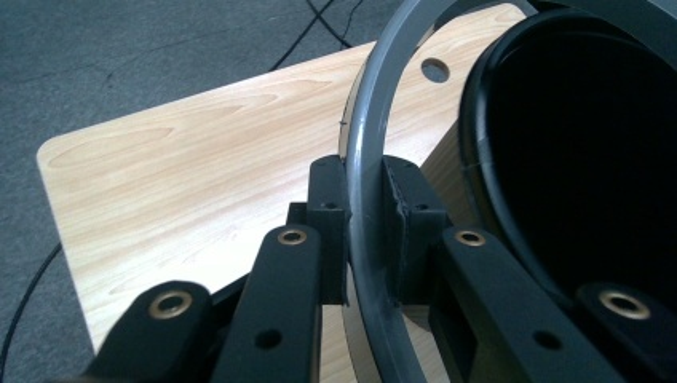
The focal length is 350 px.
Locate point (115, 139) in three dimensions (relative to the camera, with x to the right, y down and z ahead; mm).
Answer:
(-269, -62, 418)

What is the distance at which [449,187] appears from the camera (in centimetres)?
24.2

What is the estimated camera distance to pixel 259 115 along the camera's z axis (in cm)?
46.6

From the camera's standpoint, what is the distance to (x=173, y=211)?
400 mm

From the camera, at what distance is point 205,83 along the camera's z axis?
118.3 cm

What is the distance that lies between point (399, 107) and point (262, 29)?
3.323 ft

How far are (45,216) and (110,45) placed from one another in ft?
2.015

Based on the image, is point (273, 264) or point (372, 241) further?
point (372, 241)

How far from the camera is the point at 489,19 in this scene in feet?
2.036

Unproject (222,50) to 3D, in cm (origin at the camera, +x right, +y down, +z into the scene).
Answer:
(-41.3, -50.9, 124.6)

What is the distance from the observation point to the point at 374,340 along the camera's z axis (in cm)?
8.4

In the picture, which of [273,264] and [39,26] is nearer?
[273,264]

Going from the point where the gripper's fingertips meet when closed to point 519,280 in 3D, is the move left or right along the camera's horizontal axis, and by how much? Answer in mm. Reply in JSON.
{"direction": "right", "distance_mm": 22}

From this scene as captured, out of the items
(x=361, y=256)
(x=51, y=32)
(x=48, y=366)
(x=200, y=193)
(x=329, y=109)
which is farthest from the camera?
(x=51, y=32)

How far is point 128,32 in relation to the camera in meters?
1.203

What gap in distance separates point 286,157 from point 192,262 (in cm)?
17.0

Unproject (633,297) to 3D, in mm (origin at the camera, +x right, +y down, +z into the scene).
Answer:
(52, 19, 60)

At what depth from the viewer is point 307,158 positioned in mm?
455

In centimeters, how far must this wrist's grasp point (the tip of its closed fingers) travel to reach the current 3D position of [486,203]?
8.4

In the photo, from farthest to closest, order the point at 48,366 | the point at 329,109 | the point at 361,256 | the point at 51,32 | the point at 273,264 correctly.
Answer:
the point at 51,32 > the point at 48,366 > the point at 329,109 > the point at 361,256 > the point at 273,264

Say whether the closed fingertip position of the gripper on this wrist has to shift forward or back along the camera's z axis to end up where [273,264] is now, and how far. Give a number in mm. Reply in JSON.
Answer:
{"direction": "back", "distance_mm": 47}

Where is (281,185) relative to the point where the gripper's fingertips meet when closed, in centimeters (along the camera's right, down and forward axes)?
(-8.0, -1.3, 32.3)

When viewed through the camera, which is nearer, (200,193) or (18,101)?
(200,193)

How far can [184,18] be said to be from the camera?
1.269 metres

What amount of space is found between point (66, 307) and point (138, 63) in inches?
31.03

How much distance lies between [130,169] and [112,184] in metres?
0.025
